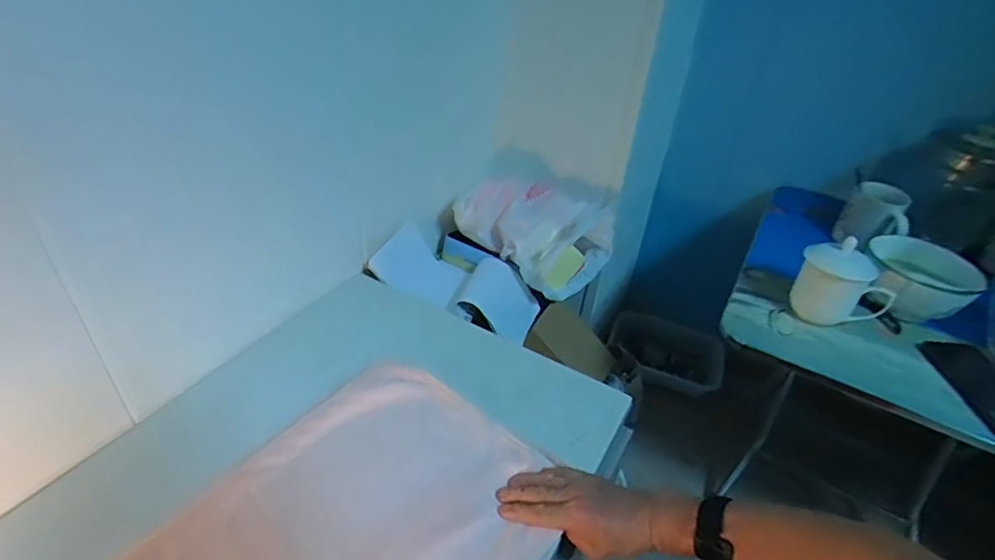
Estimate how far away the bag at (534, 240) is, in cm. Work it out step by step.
Endpoints: (479, 184), (597, 274)
Actual size ≈ 28.2 cm
Apparent size = √((597 − 479)² + (274 − 184)²) = 148 px
Focal length ≈ 540 px
Distance = focal length × actual size / apparent size = 540 × 28.2 / 148 = 102.9 cm
